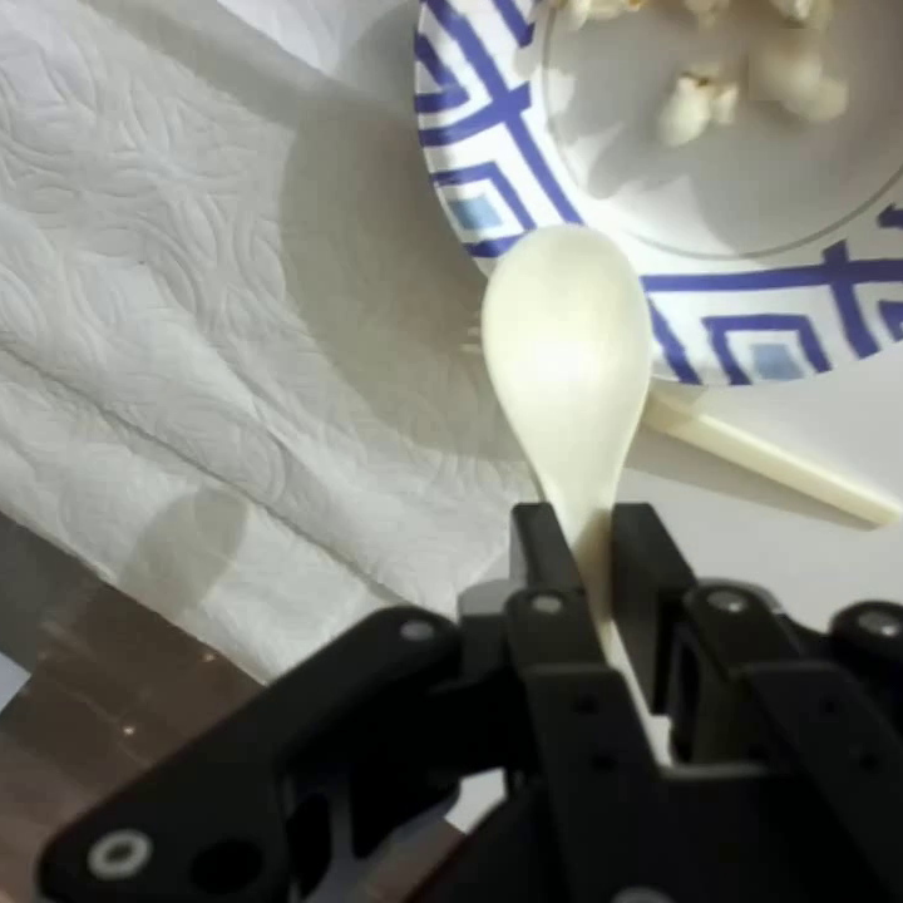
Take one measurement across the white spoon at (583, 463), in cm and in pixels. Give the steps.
Real span ≈ 7.3 cm
Endpoints: (550, 227), (605, 613)
Span in pixels = √((605 - 550)² + (613 - 227)²) = 390 px
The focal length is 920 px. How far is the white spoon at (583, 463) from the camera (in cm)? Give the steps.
Depth = focal length × real span / span in pixels = 920 × 7.3 / 390 = 17.2 cm
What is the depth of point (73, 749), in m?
2.131
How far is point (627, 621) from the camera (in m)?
0.157
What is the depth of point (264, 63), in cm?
27.1
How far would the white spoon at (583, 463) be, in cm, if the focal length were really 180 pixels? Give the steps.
Depth = focal length × real span / span in pixels = 180 × 7.3 / 390 = 3.4 cm
